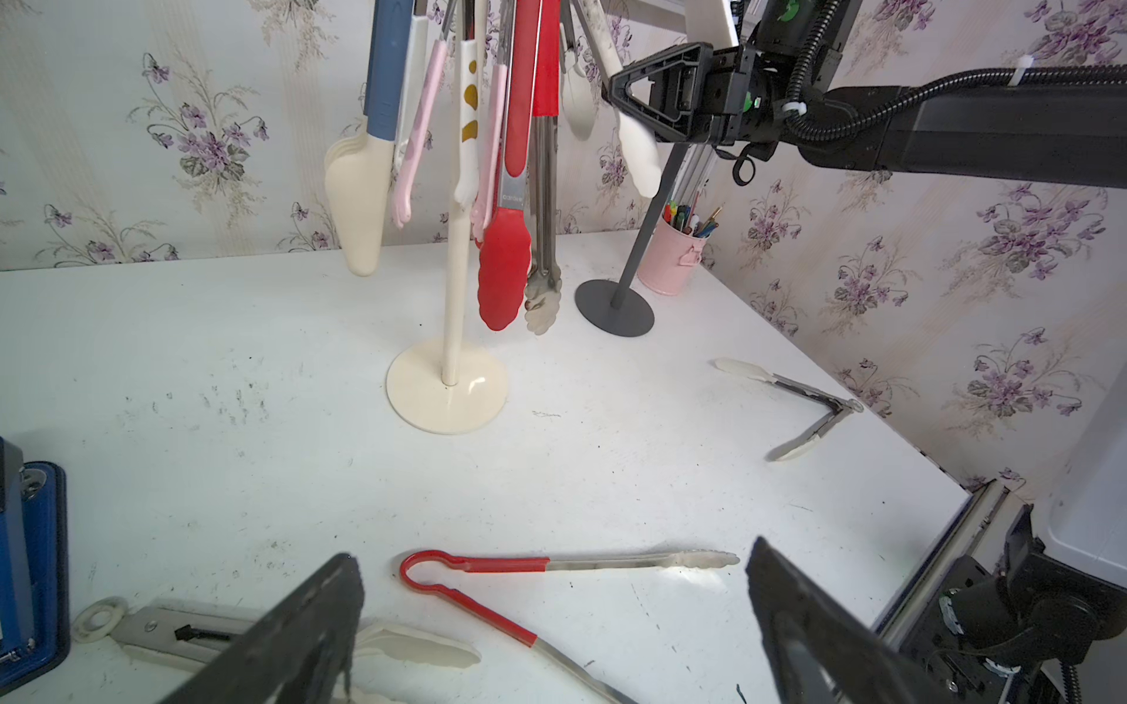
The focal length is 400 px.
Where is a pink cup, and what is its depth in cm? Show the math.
Location: (671, 260)
Edge pixels: (658, 293), (682, 233)
Apparent size = √((682 - 658)² + (293 - 233)²) = 65 px
Actual size ≈ 11.0 cm
Depth = focal length · actual size / apparent size = 400 · 11.0 / 65 = 67.7 cm
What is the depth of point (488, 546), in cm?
35.7
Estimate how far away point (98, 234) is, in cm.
45.8
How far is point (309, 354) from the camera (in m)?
0.45
